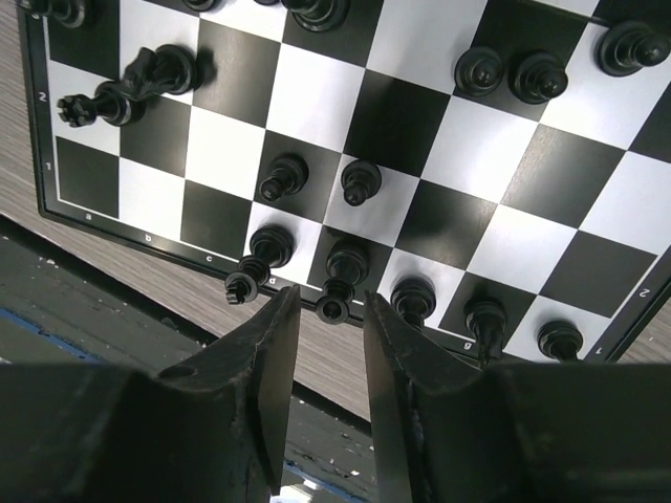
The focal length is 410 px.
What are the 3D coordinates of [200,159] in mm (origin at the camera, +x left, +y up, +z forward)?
(57, 38, 171)

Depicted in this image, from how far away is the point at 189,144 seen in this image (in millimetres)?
169

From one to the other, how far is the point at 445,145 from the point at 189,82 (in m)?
0.097

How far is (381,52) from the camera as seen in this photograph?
140 millimetres

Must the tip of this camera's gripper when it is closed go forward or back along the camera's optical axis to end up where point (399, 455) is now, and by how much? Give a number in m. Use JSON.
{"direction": "back", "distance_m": 0.083}

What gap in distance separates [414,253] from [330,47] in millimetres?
85

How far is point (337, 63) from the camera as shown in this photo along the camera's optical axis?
144 millimetres

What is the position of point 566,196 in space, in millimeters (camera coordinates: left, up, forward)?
(-84, 20, 149)

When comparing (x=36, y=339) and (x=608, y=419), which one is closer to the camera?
(x=608, y=419)

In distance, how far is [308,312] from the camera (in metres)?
0.216

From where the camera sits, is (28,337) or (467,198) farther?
(28,337)

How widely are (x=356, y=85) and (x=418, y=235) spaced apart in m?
0.063

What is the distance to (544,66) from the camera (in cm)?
12.5

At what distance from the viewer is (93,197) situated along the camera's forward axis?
191 mm

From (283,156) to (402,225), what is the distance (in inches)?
2.15

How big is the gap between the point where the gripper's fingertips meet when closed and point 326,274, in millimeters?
35

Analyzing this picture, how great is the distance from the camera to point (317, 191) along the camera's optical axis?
16.7 cm

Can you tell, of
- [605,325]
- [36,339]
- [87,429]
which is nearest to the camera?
[87,429]

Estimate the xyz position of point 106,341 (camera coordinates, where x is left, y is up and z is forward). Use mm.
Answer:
(145, -57, 257)

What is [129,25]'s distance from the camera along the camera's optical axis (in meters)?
0.152

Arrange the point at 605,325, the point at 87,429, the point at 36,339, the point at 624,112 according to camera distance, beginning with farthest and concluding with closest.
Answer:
the point at 36,339
the point at 605,325
the point at 624,112
the point at 87,429

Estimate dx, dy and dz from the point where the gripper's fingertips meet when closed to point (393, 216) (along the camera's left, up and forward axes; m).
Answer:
(-0.026, 0.032, 0.016)

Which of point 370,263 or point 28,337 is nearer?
point 370,263

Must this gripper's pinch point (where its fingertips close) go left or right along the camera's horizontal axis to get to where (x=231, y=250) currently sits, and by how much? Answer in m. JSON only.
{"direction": "left", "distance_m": 0.046}

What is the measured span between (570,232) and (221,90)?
0.471ft

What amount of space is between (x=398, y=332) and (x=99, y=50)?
15.7 centimetres

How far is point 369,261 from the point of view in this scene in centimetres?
17.6
